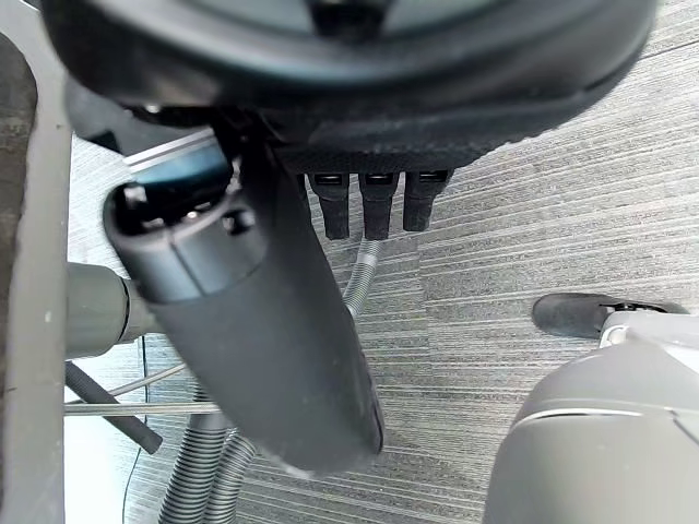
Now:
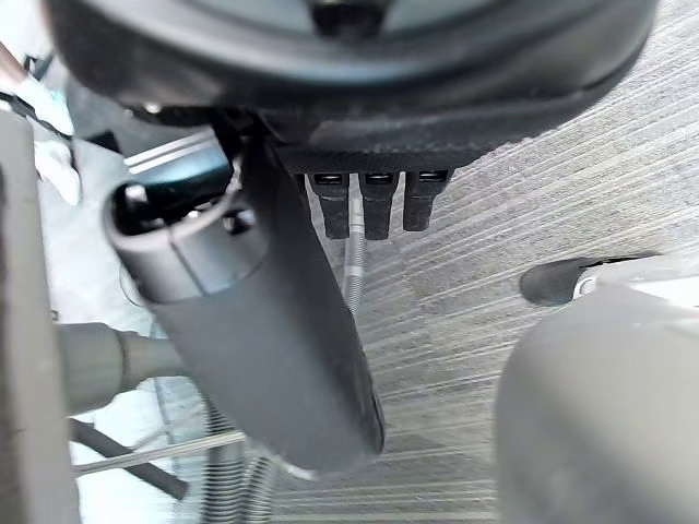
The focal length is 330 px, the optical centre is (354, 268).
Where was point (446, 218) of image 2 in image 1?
[471, 225]
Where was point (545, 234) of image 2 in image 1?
[571, 263]
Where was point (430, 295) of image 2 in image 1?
[438, 299]
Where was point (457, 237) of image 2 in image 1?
[479, 247]
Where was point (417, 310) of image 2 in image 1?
[421, 311]
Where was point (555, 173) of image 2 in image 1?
[596, 203]
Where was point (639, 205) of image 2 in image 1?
[674, 255]
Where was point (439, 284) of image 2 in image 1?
[450, 290]
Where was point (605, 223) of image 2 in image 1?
[635, 265]
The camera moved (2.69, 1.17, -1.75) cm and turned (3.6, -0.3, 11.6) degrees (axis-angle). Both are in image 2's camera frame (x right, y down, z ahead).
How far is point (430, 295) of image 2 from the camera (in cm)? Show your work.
Same point in image 1: (438, 299)
Lens distortion: small
With the camera's turn undone = (438, 299) rotated by (-3.6, 0.3, -11.6) degrees = (447, 302)
Shift in x = 447 - 430 = 17 px
Pixels from centre = 447 - 354 = 93 px
Depth = (focal length * move right - pixels from centre * move ahead) / shift = (330 * 2.69 - 93 * (-1.75)) / 17 = (887.7 - (-162.75)) / 17 = 1050.45 / 17 = 61.8 cm
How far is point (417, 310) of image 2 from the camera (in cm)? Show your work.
Same point in image 1: (421, 311)
Lens distortion: small
With the camera's turn undone = (421, 311) rotated by (-3.6, 0.3, -11.6) degrees = (433, 317)
Shift in x = 433 - 417 = 16 px
Pixels from centre = 433 - 354 = 79 px
Depth = (focal length * move right - pixels from centre * move ahead) / shift = (330 * 2.69 - 79 * (-1.75)) / 16 = (887.7 - (-138.25)) / 16 = 1025.95 / 16 = 64.1 cm
